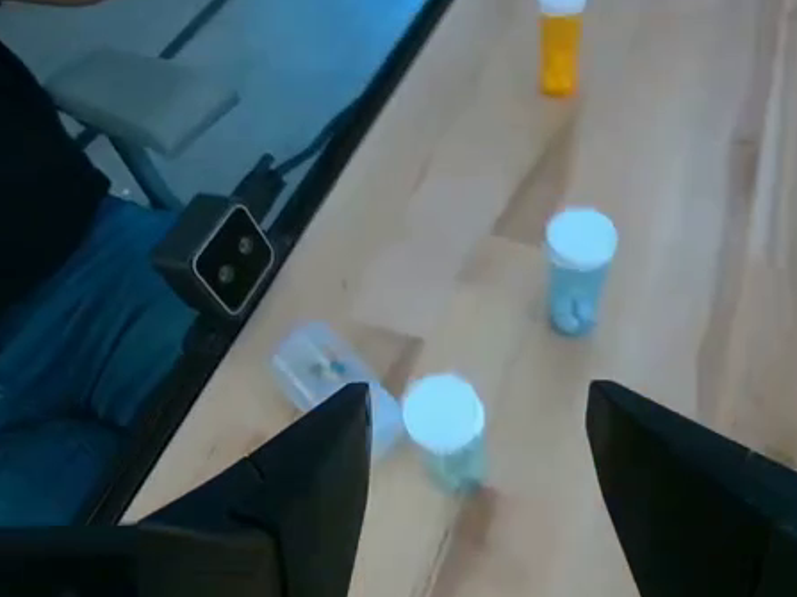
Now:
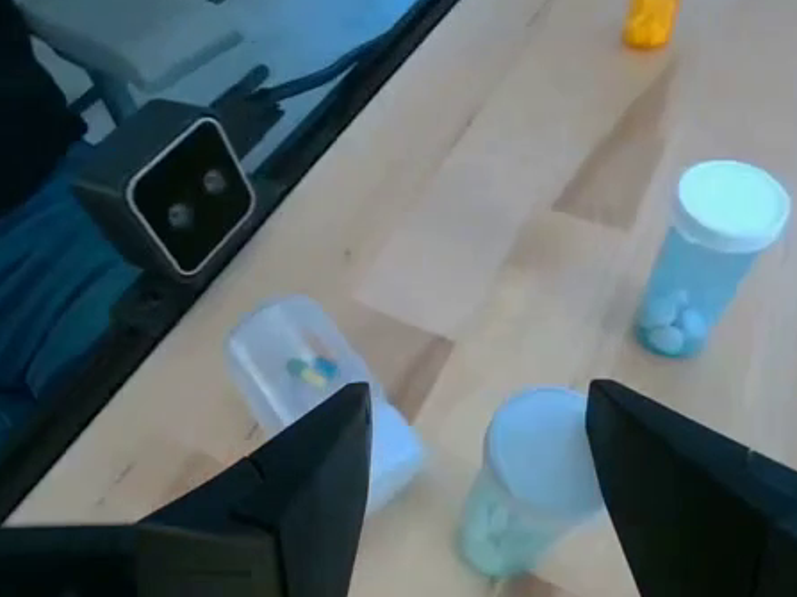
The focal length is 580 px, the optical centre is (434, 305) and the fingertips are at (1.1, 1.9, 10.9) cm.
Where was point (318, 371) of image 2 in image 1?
[333, 371]
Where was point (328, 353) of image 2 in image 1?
[338, 358]
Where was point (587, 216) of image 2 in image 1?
[514, 238]
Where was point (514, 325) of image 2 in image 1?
[466, 323]
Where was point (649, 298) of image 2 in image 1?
[554, 297]
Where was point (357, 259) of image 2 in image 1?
[352, 288]
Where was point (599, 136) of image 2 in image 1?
[523, 172]
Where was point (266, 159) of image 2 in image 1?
[276, 219]
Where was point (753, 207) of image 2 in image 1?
[595, 240]
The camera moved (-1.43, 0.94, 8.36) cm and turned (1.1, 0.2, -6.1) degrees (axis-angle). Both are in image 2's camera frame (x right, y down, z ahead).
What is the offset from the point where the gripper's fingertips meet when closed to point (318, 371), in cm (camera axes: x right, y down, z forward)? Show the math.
In image 1: (333, 371)
Lens distortion: small
Corrected for the turn = (333, 371) rotated by (-1.1, -0.2, 6.1) degrees = (324, 371)
Shift in x = 324 − 318 = 6 px, too small to triangulate
Depth ≈ 17.0 cm
Right of the camera = (x − centre x) × depth / focal length = (318 − 434) × 17.0 / 580 = -3.4 cm
Down from the camera = (y − centre y) × depth / focal length = (371 − 305) × 17.0 / 580 = 1.9 cm
Offset = (right, down, depth) − fingertips = (-3.4, 1.9, 17.0) − (1.1, 1.9, 10.9) = (-4.5, 0.0, 6.1) cm
Between the fingers? no
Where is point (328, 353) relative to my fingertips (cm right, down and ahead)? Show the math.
In image 1: (338, 358)
Lens distortion: small
Corrected for the turn = (338, 358) rotated by (-1.1, -0.2, 6.1) degrees = (330, 359)
Shift in y = 359 − 353 = 6 px, too small to triangulate
Depth ≈ 17.3 cm
Right of the camera = (x − centre x) × depth / focal length = (328 − 434) × 17.3 / 580 = -3.2 cm
Down from the camera = (y − centre y) × depth / focal length = (353 − 305) × 17.3 / 580 = 1.4 cm
Offset = (right, down, depth) − fingertips = (-3.2, 1.4, 17.3) − (1.1, 1.9, 10.9) = (-4.3, -0.5, 6.4) cm
Between the fingers? no
